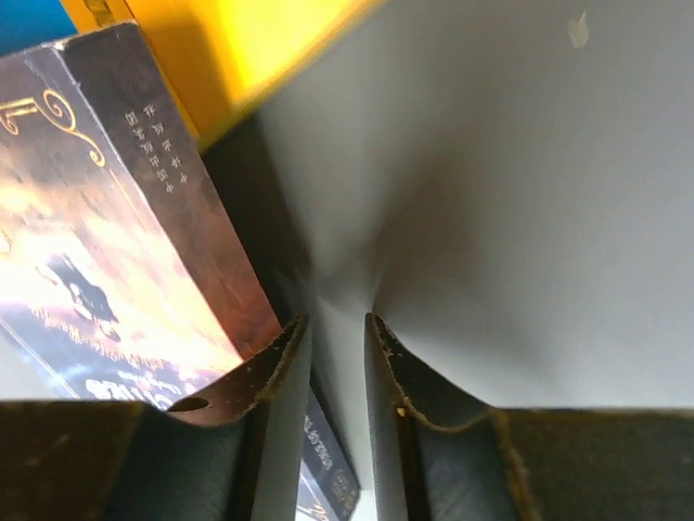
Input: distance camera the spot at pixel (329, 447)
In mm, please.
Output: Approximately 180 mm.
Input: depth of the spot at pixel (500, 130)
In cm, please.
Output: Roughly 9.8 cm from the viewpoint.
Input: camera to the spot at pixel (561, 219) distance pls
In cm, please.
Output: 10.0 cm or so.
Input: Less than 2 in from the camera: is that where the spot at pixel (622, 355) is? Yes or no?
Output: no
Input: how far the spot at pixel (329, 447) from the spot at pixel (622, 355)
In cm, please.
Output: 12.1 cm or so.
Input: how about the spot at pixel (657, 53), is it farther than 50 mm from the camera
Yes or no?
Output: yes
